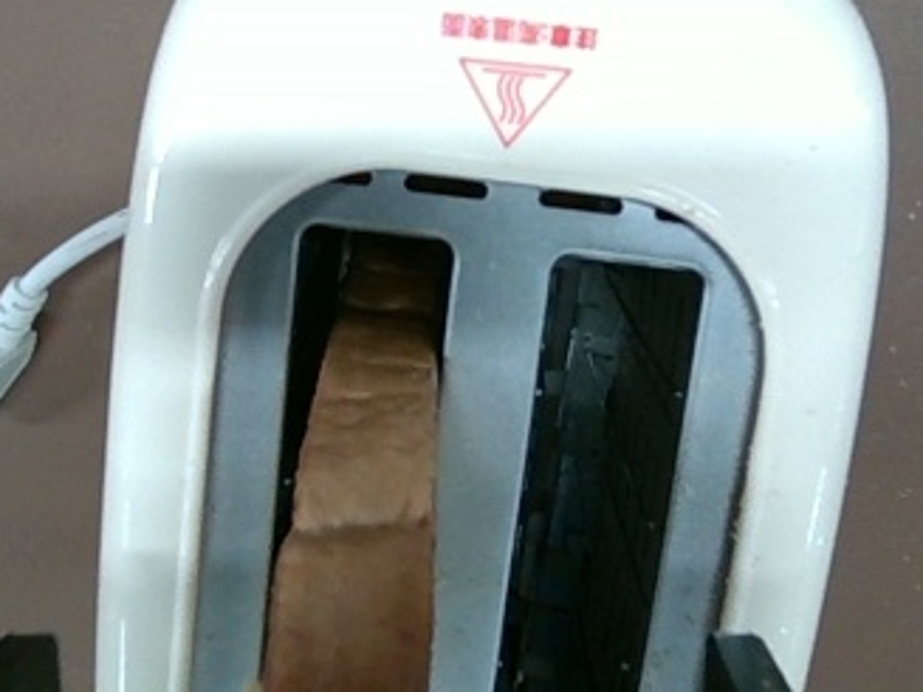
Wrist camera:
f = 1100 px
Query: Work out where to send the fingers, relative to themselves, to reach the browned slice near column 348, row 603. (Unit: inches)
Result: Left by 0.1 inches, then up by 0.9 inches, then back by 1.3 inches.
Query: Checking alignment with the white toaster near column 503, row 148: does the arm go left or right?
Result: Right.
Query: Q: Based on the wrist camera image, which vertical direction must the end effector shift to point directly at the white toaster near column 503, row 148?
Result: Up.
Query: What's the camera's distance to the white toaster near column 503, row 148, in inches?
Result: 6.8 inches.
